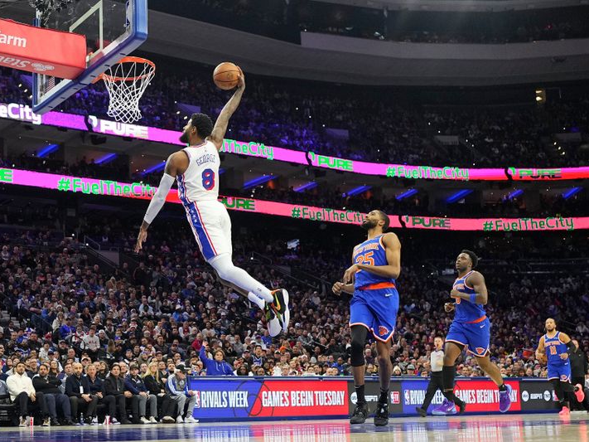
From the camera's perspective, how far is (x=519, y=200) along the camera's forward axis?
146ft

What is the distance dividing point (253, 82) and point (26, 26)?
31.3 m

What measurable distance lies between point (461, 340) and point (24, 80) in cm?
2531

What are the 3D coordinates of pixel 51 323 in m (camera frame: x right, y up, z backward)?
(-6.60, -2.77, -21.19)

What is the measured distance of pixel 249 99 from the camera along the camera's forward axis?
39.7 m

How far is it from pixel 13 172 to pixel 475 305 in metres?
22.1

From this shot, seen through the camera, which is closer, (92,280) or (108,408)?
(108,408)

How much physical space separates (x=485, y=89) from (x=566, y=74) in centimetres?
461

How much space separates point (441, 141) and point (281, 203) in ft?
41.6

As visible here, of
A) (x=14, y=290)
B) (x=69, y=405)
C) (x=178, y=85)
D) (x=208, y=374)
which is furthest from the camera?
(x=178, y=85)

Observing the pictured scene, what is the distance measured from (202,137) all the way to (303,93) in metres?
36.5

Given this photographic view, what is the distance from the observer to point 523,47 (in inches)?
1663

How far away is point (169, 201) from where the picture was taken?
33.4m

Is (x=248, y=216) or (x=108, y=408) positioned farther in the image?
(x=248, y=216)

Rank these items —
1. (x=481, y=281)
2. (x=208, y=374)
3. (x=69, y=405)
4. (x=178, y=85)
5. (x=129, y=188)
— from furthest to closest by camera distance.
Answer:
(x=178, y=85)
(x=129, y=188)
(x=208, y=374)
(x=69, y=405)
(x=481, y=281)

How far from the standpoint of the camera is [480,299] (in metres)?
10.5

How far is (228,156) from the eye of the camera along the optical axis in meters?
35.9

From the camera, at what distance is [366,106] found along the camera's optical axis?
44.6 m

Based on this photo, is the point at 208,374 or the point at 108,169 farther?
the point at 108,169

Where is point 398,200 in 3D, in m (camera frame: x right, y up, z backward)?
(5.67, 1.13, -42.52)

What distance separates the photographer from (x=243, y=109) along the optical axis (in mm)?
37584

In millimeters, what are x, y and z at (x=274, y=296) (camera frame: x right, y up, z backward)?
(-194, -735, -7584)

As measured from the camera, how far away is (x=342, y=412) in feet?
54.8
